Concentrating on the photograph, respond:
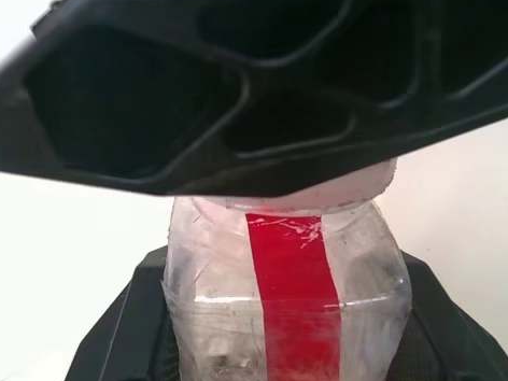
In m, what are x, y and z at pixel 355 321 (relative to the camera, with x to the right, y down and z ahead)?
(0.015, 0.019, 0.060)

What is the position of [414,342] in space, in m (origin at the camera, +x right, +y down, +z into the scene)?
(0.024, 0.023, 0.063)

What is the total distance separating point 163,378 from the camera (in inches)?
2.30

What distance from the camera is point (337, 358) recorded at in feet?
0.20

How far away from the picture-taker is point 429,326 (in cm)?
6.2

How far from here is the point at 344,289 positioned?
2.37 inches

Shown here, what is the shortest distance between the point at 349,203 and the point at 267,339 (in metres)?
0.02

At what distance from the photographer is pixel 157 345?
5.8cm

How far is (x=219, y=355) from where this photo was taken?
0.206 feet

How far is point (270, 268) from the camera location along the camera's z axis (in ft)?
0.20

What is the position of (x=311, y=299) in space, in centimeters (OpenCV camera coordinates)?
(0.8, 1.5, 5.9)

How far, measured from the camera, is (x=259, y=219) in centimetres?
6.4

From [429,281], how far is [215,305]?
36 mm

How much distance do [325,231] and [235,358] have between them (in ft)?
0.08

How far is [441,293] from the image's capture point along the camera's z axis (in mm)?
68
